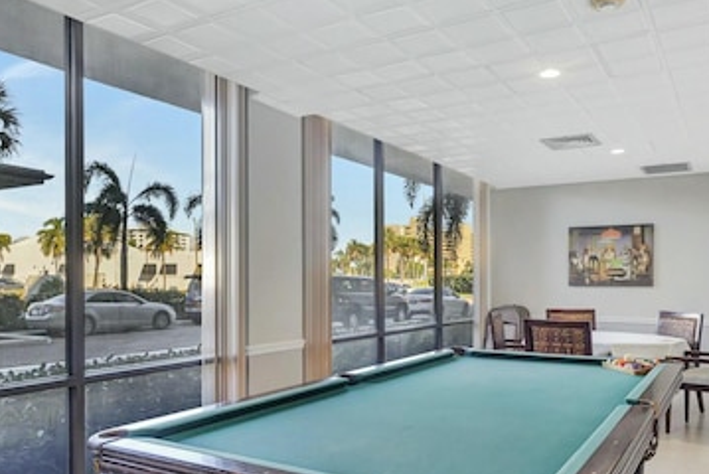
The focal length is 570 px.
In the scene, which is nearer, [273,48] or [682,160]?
[273,48]

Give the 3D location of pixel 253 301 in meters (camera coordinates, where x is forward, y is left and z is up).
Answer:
(4.10, 0.70, -0.47)

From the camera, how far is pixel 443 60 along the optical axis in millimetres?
3496

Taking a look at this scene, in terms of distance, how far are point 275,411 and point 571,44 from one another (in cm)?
249

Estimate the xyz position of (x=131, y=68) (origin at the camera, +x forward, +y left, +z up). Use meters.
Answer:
(3.75, 1.35, 1.01)

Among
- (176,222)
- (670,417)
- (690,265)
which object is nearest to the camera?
(176,222)

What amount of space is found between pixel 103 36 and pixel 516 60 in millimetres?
2413

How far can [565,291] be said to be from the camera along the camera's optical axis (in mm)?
7369

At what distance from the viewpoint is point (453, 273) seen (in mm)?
7258

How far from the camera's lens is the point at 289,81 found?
12.9 feet

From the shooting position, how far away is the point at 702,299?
256 inches

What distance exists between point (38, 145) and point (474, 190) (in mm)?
5551

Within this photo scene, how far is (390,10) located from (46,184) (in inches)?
80.3

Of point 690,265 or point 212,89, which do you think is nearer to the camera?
point 212,89

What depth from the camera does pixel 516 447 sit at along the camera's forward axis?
170 centimetres

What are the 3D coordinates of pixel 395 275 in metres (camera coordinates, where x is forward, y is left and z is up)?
(6.11, -0.46, -0.43)

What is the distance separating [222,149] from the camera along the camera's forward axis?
3.96 m

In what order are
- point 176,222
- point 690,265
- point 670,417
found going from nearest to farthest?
point 176,222 < point 670,417 < point 690,265

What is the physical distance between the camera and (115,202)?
3.59 metres

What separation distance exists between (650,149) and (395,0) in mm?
3816

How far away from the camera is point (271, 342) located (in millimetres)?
4219

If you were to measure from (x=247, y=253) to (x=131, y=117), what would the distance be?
1.10m

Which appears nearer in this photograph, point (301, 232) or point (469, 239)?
point (301, 232)
